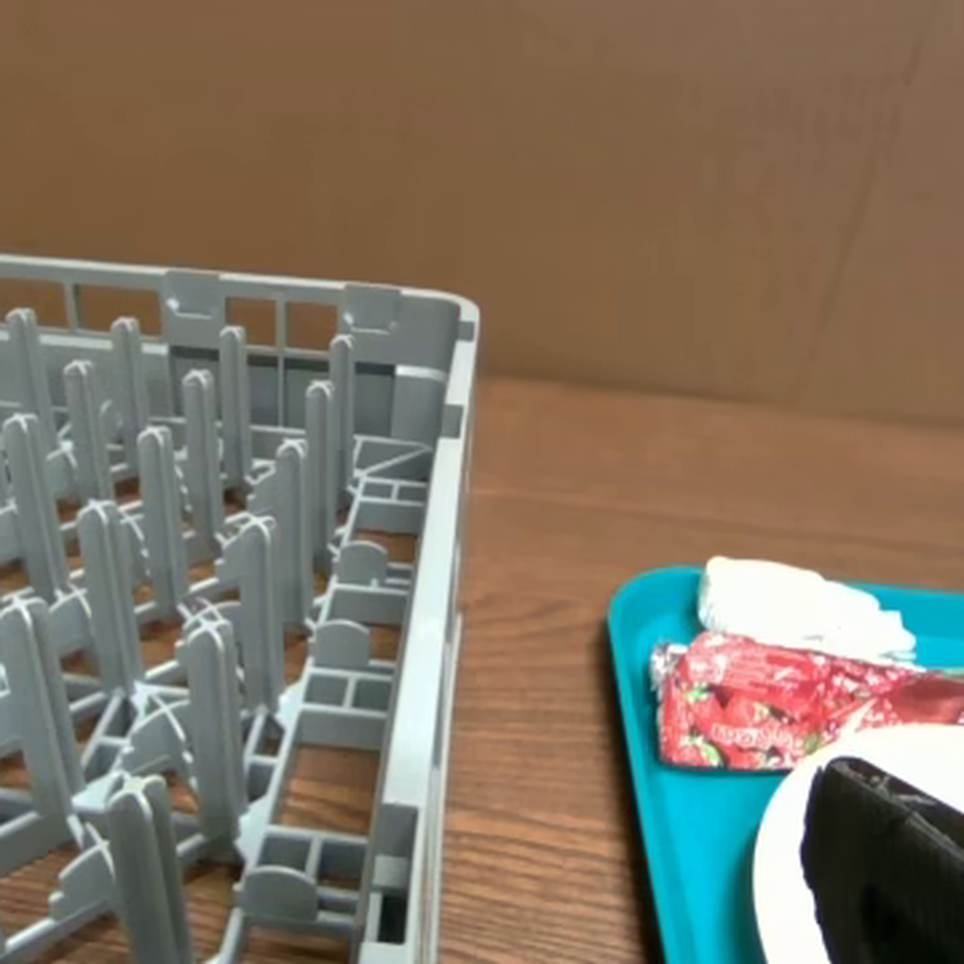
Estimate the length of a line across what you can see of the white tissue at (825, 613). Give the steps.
Actual span ≈ 8.4 cm
Endpoints: (703, 589), (905, 629)
Apparent span = √((905 − 703)² + (629 − 589)²) = 206 px
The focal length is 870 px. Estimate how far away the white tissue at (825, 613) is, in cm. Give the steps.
Depth = focal length × actual span / apparent span = 870 × 8.4 / 206 = 35.5 cm
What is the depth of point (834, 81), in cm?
49.3
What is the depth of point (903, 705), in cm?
31.8
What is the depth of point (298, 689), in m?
0.324
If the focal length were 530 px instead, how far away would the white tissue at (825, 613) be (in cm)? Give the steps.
Depth = focal length × actual span / apparent span = 530 × 8.4 / 206 = 21.6 cm
